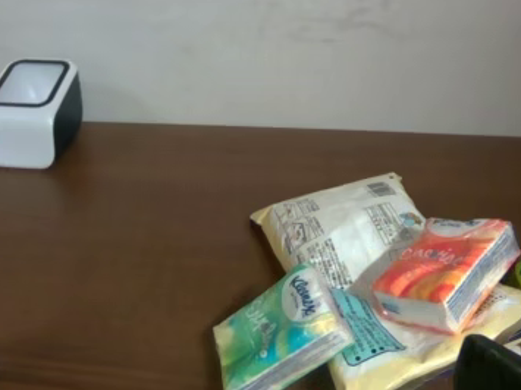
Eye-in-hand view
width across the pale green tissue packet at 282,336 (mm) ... 72
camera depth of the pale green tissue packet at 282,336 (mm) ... 249
